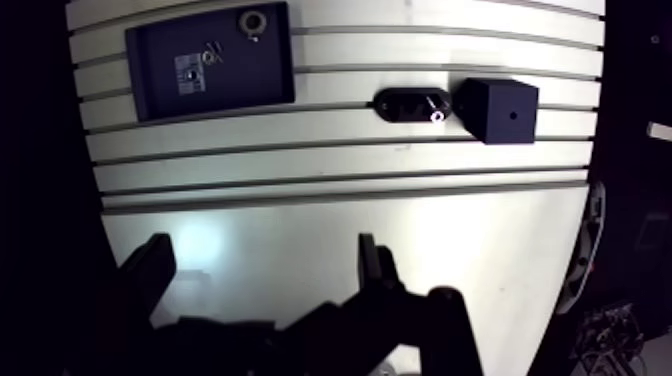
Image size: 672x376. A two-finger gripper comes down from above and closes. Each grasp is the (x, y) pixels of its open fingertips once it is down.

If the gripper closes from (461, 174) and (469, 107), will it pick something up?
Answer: No

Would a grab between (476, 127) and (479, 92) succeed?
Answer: No

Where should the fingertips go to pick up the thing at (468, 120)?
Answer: [[476, 142], [483, 77]]

